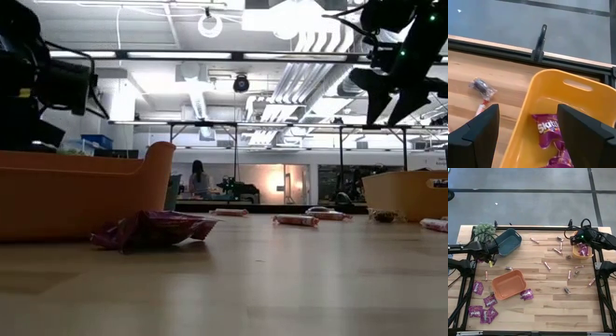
[request] Estimate how far from the lens the yellow bin at <574, 100> is.
[reply] 28.1 cm
[request] The gripper needs to line up with the yellow bin at <574, 100>; what side-to-side move does that take?
[reply] right: 9.6 cm
